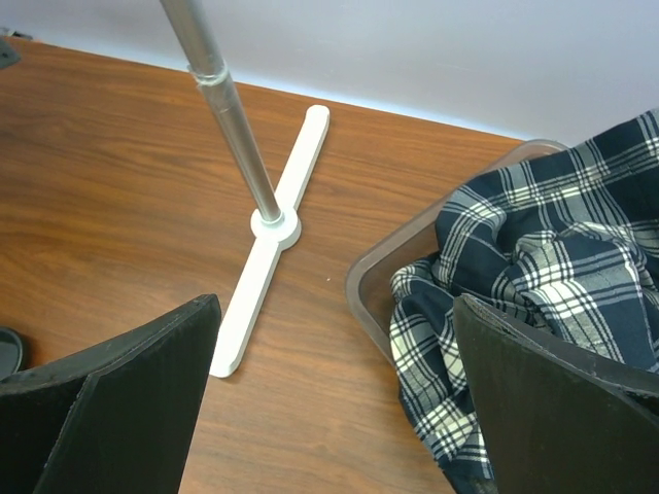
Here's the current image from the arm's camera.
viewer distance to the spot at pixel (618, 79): 45.6 centimetres
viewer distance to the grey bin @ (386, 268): 40.8 centimetres
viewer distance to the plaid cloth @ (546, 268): 27.5 centimetres
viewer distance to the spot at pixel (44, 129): 58.8 centimetres
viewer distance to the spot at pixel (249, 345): 45.7 centimetres
